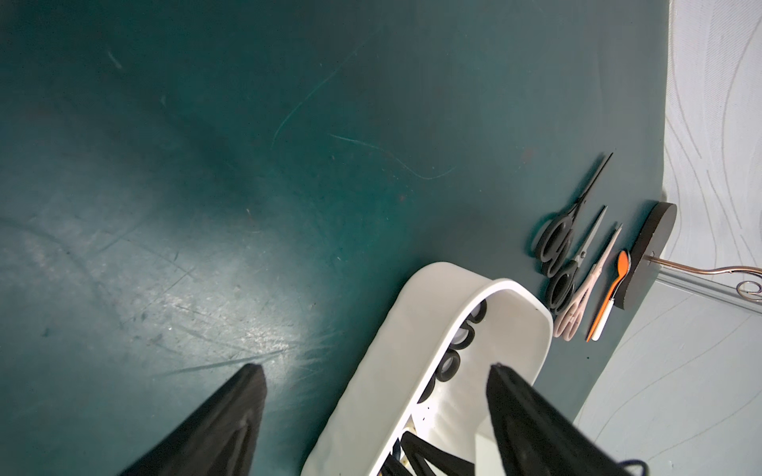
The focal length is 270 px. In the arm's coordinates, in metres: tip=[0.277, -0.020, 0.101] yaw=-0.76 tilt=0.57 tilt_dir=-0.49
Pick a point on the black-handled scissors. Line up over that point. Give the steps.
Black-handled scissors: pixel (557, 238)
Spot straight below the gripper: (301, 275)
Error right in the image ≈ 0.306 m
Error up in the image ≈ -0.033 m (measured parallel to the ground, though from here the point appears above the landing spot)
Image right, in the arm's axes = (cos(yaw), sin(yaw)) = (cos(-0.76), sin(-0.76)) = (0.725, -0.689)
Image up, in the arm's axes = (-sin(yaw), cos(yaw)) = (0.689, 0.725)
Move = error right × image right + error up × image up = 0.306 × (0.725, -0.689) + (-0.033) × (0.689, 0.725) = (0.199, -0.235) m
New position = tip + move = (0.277, -0.020) + (0.199, -0.235) = (0.476, -0.255) m
Length of the move = √(0.199² + (-0.235)²) = 0.308 m
Lined up before the move (within 0.02 m)? 0.308 ≥ 0.02, so no
